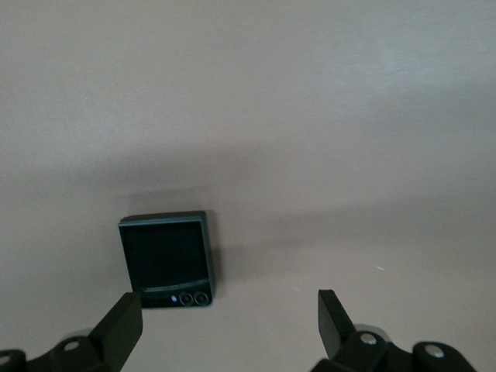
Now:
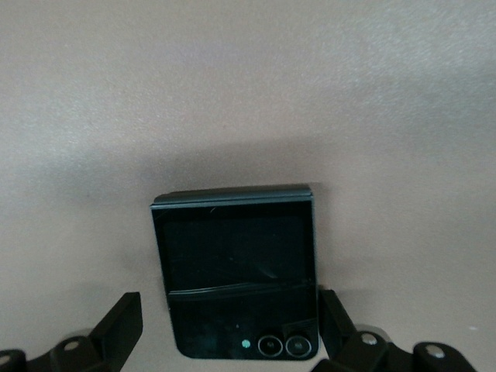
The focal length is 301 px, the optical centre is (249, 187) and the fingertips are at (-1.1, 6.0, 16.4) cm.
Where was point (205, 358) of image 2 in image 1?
[151, 306]
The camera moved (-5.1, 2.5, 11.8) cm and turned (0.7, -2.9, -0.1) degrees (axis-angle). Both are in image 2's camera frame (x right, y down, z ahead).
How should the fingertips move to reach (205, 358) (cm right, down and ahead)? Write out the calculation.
Same point in image 1: (151, 306)
Lens distortion: small
Without the rotation = (151, 306) rotated by (-0.7, 2.9, 0.1) degrees = (167, 308)
Parallax in y = 308 − 358 = -50 px
Pixels from centre = 308 − 187 = 121 px
Depth = (focal length × move down − pixels from centre × move ahead) ÷ parallax = (301 × 2.5 − 121 × 11.8) ÷ (-50) = (752.5 − 1427.8) ÷ (-50) = -675.3 ÷ (-50) = 13.5 cm
Right of the camera = (x − centre x) × depth ÷ focal length = (205 − 249) × 13.5 ÷ 301 = -2.0 cm
Down from the camera = (y − centre y) × depth ÷ focal length = (358 − 187) × 13.5 ÷ 301 = 7.7 cm
From the fingertips = (right, down, depth) − fingertips = (-2.0, 7.7, 13.5) − (-1.1, 6.0, 16.4) = (-0.9, 1.7, -2.9) cm
Between the fingers? maybe
